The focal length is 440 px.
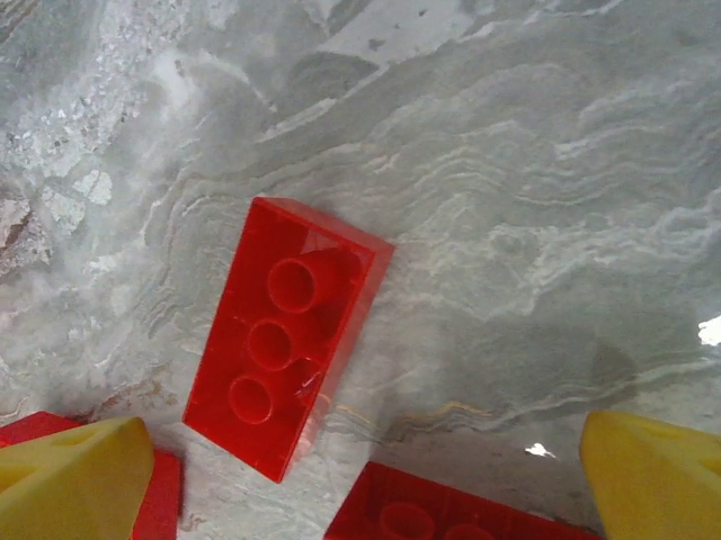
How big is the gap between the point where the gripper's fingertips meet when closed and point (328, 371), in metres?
0.02

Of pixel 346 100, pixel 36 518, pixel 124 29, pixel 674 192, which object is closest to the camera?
pixel 36 518

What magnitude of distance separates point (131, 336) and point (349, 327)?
3.40 inches

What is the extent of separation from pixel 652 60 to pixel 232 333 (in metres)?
0.12

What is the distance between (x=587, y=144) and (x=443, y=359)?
6.1cm

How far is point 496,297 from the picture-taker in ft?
0.35

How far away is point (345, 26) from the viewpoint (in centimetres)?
11.2

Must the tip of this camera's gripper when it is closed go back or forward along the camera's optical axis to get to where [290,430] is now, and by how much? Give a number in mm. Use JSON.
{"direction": "forward", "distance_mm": 21}

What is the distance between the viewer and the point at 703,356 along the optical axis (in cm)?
9.5

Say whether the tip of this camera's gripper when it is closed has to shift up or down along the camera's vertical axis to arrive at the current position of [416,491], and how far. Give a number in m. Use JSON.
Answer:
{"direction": "down", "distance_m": 0.023}

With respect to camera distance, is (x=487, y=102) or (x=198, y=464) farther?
(x=198, y=464)

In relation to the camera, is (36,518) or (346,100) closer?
(36,518)

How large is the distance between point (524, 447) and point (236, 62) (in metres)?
0.13

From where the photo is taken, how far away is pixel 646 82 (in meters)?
0.09

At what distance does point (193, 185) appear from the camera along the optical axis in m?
0.13

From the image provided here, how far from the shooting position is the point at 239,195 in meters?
0.13

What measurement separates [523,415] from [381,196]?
0.07m

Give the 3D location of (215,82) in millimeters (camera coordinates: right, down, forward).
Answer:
(-42, -54, 126)

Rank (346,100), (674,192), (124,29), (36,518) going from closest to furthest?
(36,518) → (674,192) → (346,100) → (124,29)

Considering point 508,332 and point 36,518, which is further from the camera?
point 508,332

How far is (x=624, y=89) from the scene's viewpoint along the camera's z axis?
9.4cm

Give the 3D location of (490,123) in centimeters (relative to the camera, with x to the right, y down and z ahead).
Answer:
(3.0, -3.5, 10.4)

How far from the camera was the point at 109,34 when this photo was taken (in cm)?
13.7

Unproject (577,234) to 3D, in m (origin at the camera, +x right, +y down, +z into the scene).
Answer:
(0.049, -0.008, 0.101)

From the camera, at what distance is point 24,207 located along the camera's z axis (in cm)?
15.8

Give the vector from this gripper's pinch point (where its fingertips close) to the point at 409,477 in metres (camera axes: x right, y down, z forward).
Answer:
(0.012, 0.022, 0.027)

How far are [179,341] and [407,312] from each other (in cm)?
7.6
